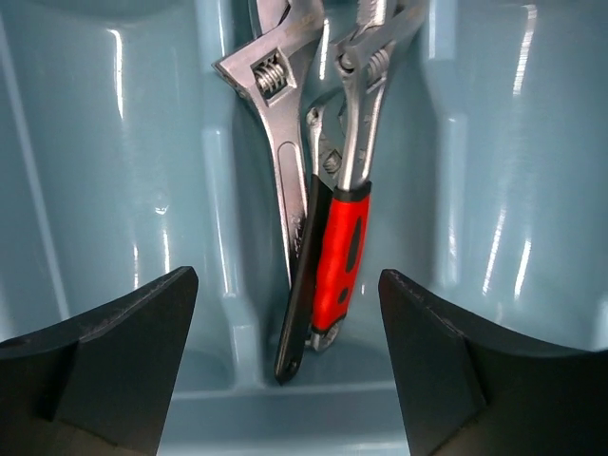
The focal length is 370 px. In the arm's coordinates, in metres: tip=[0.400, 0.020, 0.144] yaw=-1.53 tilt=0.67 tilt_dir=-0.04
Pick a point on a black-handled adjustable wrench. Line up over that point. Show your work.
Black-handled adjustable wrench: pixel (285, 190)
Going straight down, the gripper lands at: (284, 232)
Gap right in the picture ≈ 0.001 m
Gap up in the picture ≈ 0.027 m
Picture right, in the arm's axes = (cos(yaw), sin(yaw)) = (cos(-1.53), sin(-1.53)) = (0.041, -0.999)
Picture up, in the arm's axes = (-sin(yaw), cos(yaw)) = (0.999, 0.041)
Move = gap right * picture right + gap up * picture up = 0.001 * (0.041, -0.999) + 0.027 * (0.999, 0.041) = (0.027, 0.000) m
Target = tip + move = (0.400, 0.020) + (0.027, 0.000) = (0.427, 0.020) m
Distance to move = sqrt(0.027^2 + 0.000^2) = 0.027 m
Already lined up (within 0.02 m)? 0.027 >= 0.02, so no
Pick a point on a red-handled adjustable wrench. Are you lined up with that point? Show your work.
Red-handled adjustable wrench: pixel (342, 247)
Going straight down, the gripper lands at: (284, 232)
Gap right in the picture ≈ 0.035 m
Gap up in the picture ≈ -0.007 m
Picture right, in the arm's axes = (cos(yaw), sin(yaw)) = (cos(-1.53), sin(-1.53)) = (0.041, -0.999)
Picture up, in the arm's axes = (-sin(yaw), cos(yaw)) = (0.999, 0.041)
Move = gap right * picture right + gap up * picture up = 0.035 * (0.041, -0.999) + (-0.007) * (0.999, 0.041) = (-0.006, -0.035) m
Target = tip + move = (0.400, 0.020) + (-0.006, -0.035) = (0.394, -0.015) m
Distance to move = sqrt((-0.006)^2 + (-0.035)^2) = 0.036 m
Lined up (within 0.02 m)? 0.036 >= 0.02, so no
